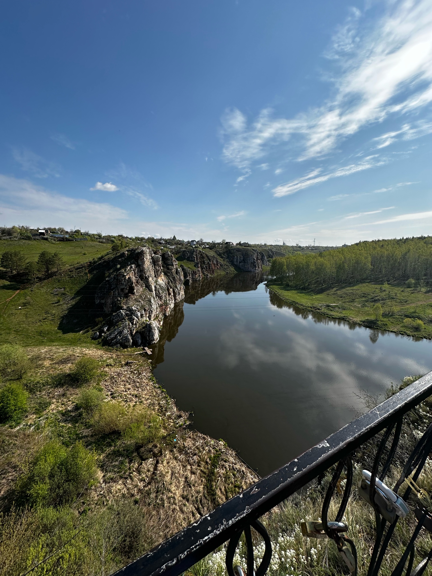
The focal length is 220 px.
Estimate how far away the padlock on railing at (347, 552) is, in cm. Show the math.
Endpoints: (349, 538), (351, 573)
Physical size ≈ 26.5 cm
Size in the image = √((351 - 349)² + (573 - 538)²) = 35 px
Depth = focal length × physical size / size in the image = 220 × 26.5 / 35 = 166.6 cm
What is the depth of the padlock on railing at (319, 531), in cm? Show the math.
Endpoints: (300, 529), (348, 529)
Physical size ≈ 36.4 cm
Size in the image = 348 - 300 = 48 px
Depth = focal length × physical size / size in the image = 220 × 36.4 / 48 = 166.8 cm
